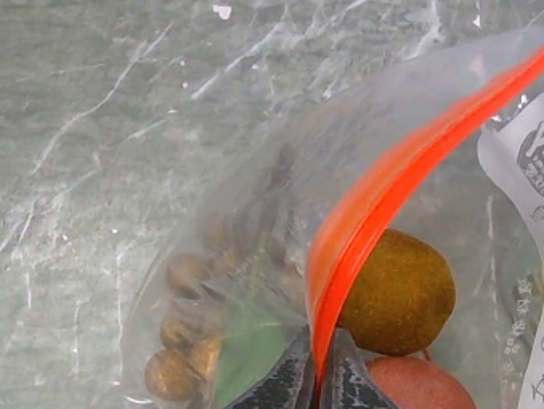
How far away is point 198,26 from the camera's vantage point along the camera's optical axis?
429 millimetres

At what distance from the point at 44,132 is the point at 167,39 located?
97mm

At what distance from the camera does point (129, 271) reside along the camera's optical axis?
36.3 cm

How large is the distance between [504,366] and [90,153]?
27.6cm

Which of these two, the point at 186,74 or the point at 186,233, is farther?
the point at 186,74

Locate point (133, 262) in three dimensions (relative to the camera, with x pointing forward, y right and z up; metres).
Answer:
(0.365, -0.077, -0.033)

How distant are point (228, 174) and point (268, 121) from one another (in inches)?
1.78

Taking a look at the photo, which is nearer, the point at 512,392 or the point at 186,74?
the point at 512,392

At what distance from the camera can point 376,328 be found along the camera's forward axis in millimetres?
258

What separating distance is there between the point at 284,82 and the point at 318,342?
31.5 centimetres

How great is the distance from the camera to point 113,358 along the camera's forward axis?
344 millimetres

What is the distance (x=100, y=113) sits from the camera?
40.0 cm

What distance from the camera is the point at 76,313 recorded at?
0.35 metres

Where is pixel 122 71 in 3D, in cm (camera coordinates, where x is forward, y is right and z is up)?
(41.2, -9.0, 8.1)

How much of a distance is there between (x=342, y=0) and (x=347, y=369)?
38.0 centimetres

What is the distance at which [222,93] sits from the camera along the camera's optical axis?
1.350ft

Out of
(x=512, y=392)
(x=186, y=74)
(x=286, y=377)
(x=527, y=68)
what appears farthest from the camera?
(x=186, y=74)

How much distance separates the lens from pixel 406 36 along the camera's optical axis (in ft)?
1.45

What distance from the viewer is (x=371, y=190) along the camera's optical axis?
124 millimetres

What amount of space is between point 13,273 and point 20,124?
91 mm

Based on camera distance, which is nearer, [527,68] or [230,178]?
[527,68]

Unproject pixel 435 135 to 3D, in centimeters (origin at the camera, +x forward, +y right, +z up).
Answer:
(12.7, 3.3, 1.4)

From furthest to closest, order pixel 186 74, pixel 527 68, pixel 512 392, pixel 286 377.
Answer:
1. pixel 186 74
2. pixel 512 392
3. pixel 527 68
4. pixel 286 377
